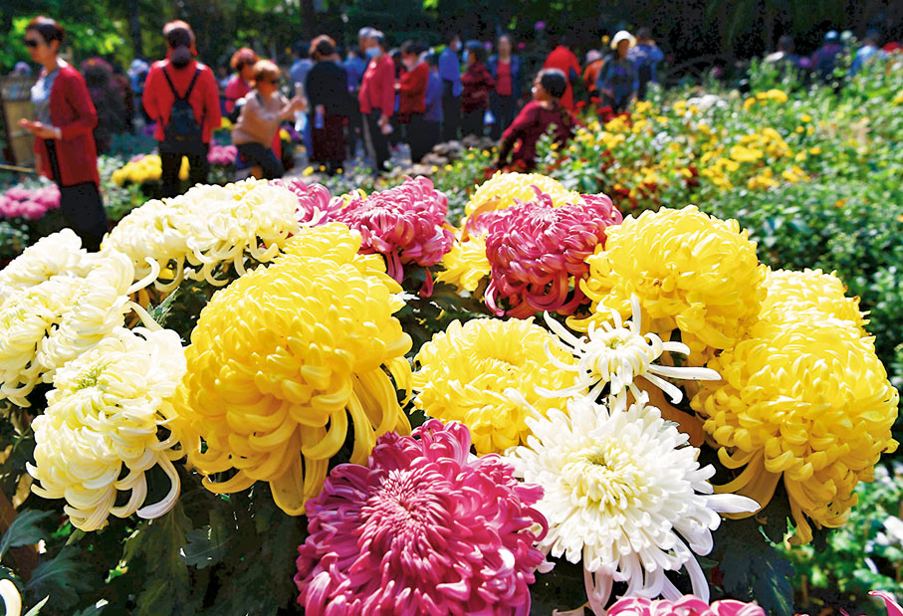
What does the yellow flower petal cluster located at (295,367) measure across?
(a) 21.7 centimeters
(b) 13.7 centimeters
(b)
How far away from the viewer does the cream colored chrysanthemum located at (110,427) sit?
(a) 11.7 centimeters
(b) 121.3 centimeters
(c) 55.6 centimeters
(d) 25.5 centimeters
(c)
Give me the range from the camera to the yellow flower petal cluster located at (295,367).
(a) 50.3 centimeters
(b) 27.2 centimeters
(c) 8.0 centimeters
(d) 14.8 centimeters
(a)
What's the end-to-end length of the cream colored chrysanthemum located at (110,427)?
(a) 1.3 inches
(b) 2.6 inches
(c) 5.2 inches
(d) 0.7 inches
(c)
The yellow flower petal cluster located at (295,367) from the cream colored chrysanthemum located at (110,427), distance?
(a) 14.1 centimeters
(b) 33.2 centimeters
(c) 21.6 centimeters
(a)
